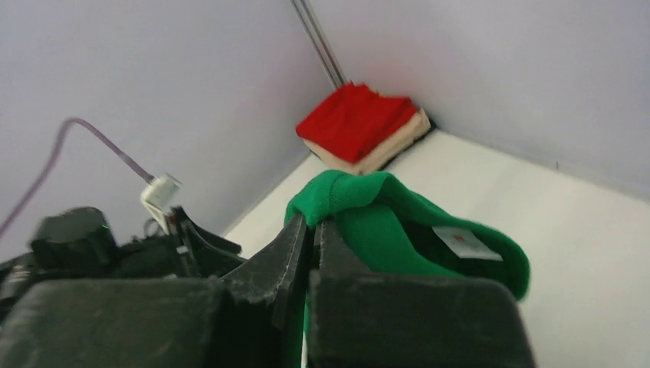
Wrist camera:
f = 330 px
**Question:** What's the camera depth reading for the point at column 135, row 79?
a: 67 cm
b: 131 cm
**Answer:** a

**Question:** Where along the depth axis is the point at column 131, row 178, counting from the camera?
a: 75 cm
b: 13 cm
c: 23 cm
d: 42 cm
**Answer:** a

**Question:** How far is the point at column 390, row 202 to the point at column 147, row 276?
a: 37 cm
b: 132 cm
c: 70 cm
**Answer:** a

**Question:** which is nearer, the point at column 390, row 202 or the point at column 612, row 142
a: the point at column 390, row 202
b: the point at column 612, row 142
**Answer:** a

